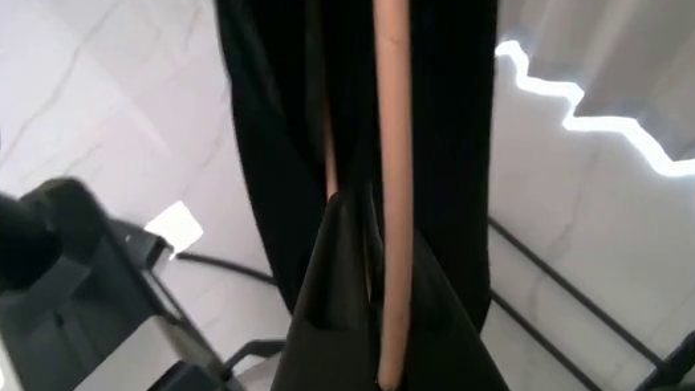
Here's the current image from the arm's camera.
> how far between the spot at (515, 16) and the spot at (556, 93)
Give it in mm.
Around 250 mm.
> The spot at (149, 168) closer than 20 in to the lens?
no
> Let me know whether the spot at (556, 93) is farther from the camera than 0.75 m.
yes
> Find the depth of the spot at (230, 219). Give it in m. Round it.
I'd say 1.24 m.
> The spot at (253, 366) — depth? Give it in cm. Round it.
Estimated at 102 cm.
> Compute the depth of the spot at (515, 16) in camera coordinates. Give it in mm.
That's 1237 mm.
